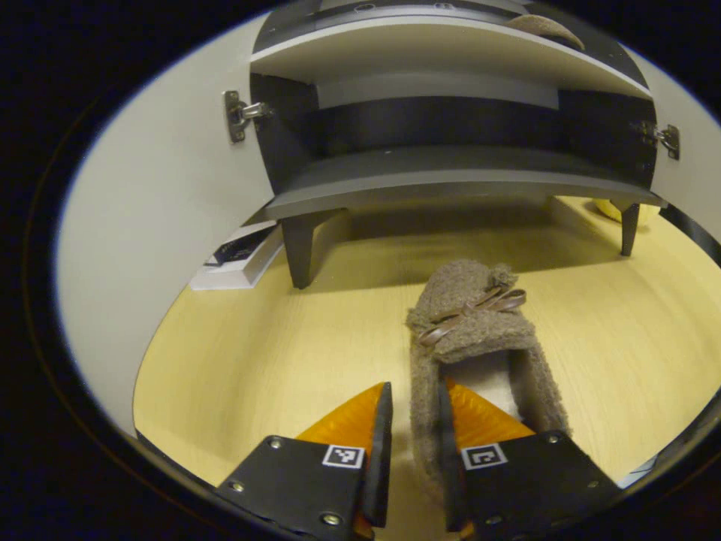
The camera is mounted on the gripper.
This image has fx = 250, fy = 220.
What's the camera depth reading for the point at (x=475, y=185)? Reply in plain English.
Approximately 15.3 centimetres.
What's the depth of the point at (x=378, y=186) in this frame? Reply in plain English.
The camera is 17.1 centimetres from the point at (x=378, y=186).
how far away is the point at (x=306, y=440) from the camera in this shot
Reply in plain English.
About 7.6 centimetres.
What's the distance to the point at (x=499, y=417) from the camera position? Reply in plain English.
About 7.5 centimetres from the camera.
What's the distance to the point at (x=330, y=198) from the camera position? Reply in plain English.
The depth is 17.8 centimetres.
